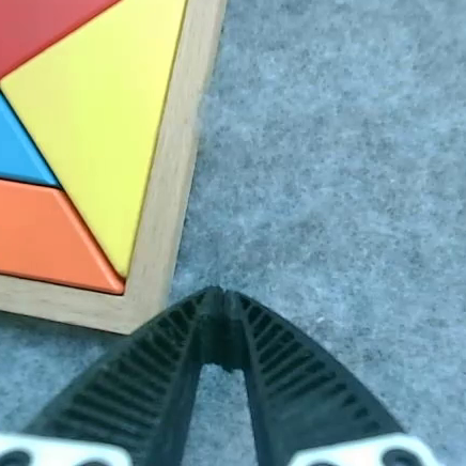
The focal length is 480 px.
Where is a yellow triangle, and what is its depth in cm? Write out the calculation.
Position in the image: (88, 97)
Edge pixels: (0, 82), (161, 117)
Span in pixels = sqrt((161 - 0)^2 + (117 - 82)^2) = 165 px
Actual span ≈ 4.7 cm
Depth = focal length * actual span / span in pixels = 480 * 4.7 / 165 = 13.7 cm
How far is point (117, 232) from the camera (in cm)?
13.0
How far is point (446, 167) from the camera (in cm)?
13.8
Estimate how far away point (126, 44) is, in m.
0.138
